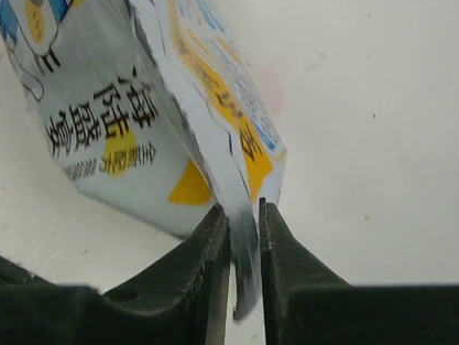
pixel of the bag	<108, 53>
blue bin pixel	Not in view.
